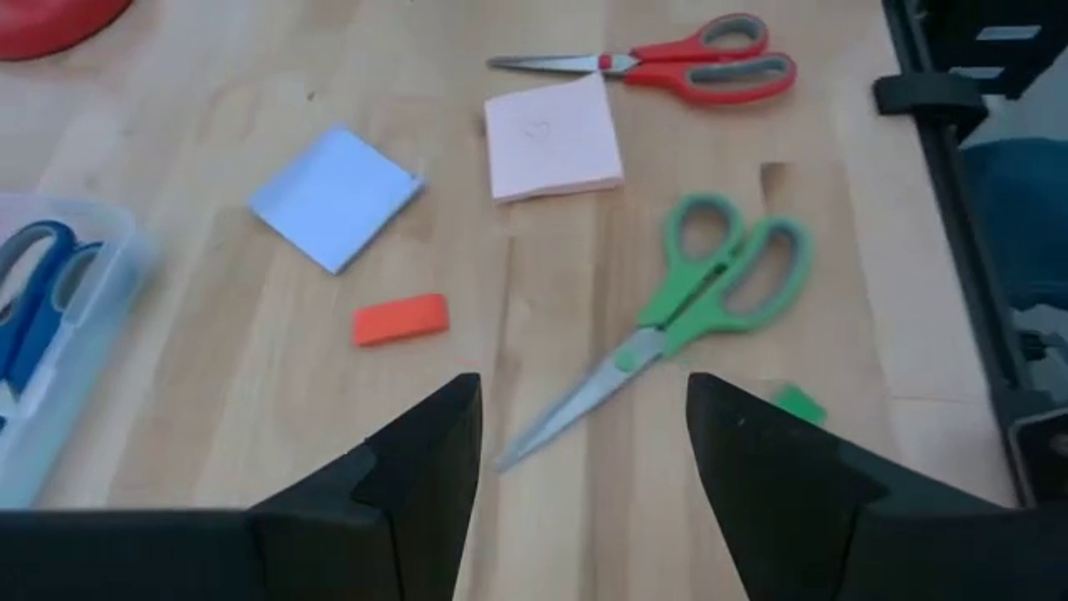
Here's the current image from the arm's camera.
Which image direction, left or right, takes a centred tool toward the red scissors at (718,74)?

right

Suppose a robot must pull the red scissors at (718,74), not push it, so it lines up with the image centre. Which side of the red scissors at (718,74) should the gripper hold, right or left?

left

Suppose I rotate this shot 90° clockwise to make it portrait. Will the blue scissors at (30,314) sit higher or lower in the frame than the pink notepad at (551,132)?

higher

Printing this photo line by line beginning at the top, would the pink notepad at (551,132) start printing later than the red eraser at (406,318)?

no

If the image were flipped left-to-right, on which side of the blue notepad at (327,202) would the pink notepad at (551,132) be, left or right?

left

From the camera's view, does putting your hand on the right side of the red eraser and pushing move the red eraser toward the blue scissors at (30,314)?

yes

